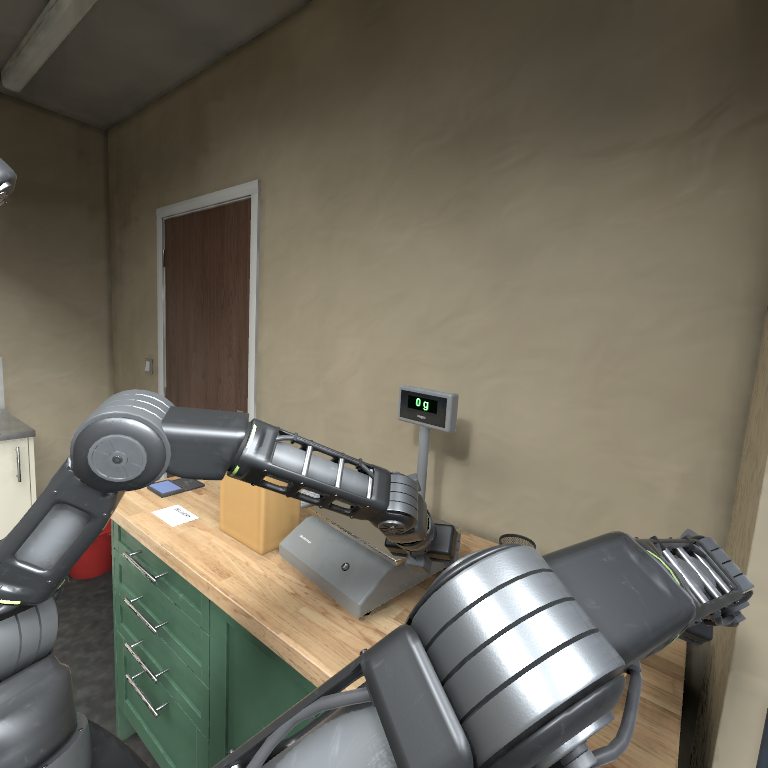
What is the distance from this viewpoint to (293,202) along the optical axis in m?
1.57

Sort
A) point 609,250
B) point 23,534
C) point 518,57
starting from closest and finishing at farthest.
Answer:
point 23,534
point 609,250
point 518,57

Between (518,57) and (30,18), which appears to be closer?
(518,57)

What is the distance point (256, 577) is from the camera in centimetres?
93.1

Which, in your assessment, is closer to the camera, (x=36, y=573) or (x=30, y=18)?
(x=36, y=573)

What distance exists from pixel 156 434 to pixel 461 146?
109.6cm

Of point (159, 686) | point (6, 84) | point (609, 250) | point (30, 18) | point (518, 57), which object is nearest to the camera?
point (609, 250)

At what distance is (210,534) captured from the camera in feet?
3.63

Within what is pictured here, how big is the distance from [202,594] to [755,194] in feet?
4.76

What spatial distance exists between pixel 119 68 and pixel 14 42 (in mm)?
384

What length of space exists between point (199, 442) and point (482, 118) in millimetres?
1104

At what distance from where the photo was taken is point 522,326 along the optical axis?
1.07 meters

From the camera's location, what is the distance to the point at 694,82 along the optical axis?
82.9 centimetres

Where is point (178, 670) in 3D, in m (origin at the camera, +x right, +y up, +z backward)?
(-0.560, -0.781, -1.134)

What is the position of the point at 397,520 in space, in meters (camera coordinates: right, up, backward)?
(0.018, -0.180, -0.548)

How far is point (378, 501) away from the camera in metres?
0.54

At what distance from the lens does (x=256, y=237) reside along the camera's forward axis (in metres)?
1.70

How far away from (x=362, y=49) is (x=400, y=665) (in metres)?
1.65

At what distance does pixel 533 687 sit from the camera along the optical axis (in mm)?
187

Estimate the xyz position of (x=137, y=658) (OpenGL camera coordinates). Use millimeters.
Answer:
(-699, -778, -1179)

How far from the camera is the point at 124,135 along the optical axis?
7.974 ft

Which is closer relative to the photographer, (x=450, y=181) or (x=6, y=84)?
(x=450, y=181)

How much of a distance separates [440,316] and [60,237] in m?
2.51
